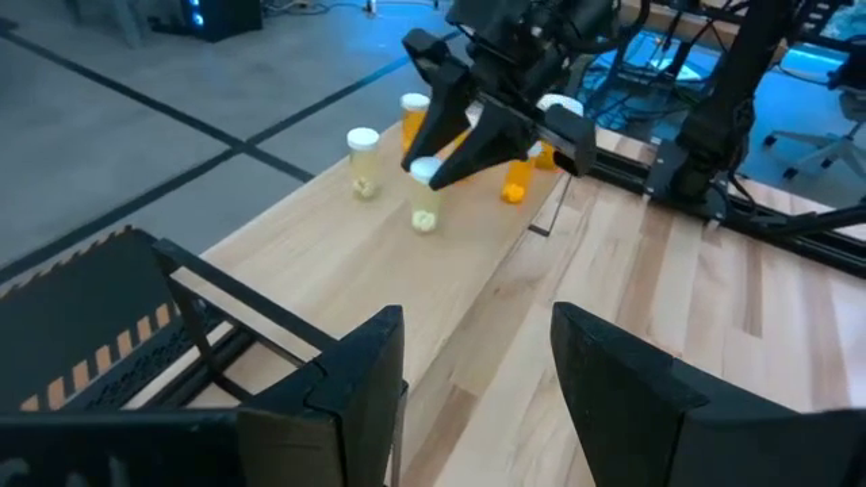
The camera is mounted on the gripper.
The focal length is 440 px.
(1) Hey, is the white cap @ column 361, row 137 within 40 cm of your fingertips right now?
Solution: yes
